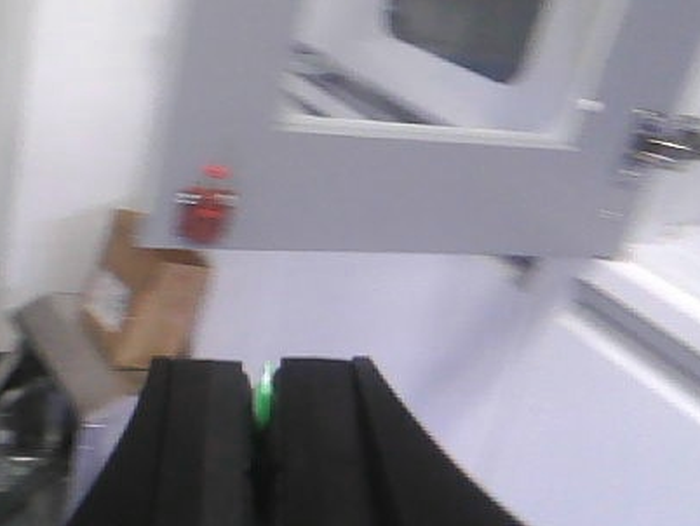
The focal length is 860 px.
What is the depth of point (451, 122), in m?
0.65
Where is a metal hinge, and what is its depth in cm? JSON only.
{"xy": [669, 141], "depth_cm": 71.1}
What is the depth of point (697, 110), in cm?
75.1
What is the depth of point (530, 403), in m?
0.80
